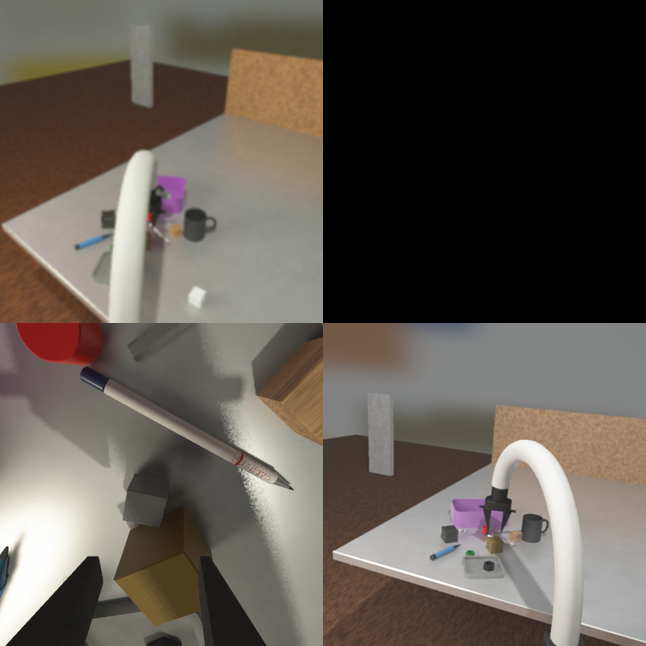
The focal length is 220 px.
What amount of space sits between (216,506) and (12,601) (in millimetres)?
199

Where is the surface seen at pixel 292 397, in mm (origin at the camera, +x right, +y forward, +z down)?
(54, 85, -36)

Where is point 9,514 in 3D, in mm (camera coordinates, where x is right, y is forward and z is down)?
(-108, 166, 21)

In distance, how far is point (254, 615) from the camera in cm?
19.4

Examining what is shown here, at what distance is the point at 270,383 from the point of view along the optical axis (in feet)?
0.353

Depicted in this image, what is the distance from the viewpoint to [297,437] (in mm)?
123

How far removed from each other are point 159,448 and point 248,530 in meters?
0.086

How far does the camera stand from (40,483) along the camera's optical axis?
0.152 metres

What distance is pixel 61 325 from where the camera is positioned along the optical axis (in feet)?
0.281

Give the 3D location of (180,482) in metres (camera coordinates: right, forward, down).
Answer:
(0.013, 0.143, -0.002)

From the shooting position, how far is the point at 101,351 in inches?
4.45

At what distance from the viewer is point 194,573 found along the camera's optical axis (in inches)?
4.62

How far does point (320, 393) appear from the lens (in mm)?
84

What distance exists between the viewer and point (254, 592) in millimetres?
181

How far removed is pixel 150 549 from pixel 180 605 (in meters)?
0.036
